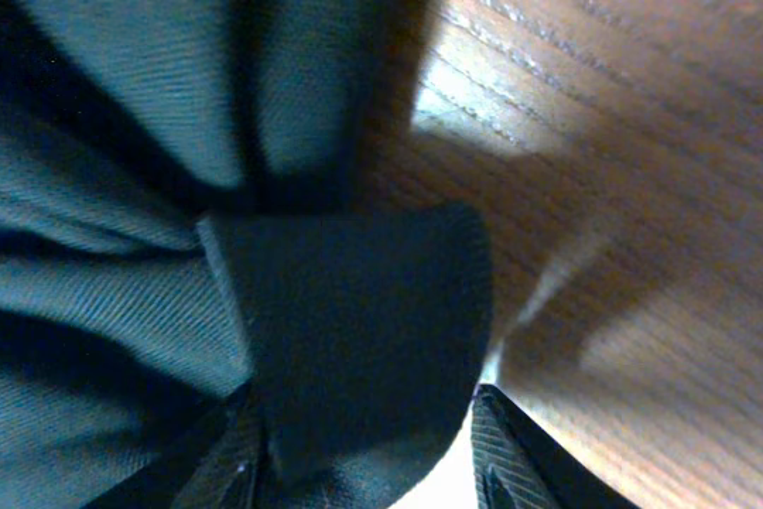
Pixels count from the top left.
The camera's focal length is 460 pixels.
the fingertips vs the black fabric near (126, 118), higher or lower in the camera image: Lower.
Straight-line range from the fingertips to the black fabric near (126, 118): 8.0 cm.
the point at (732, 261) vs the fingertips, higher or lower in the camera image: Higher.
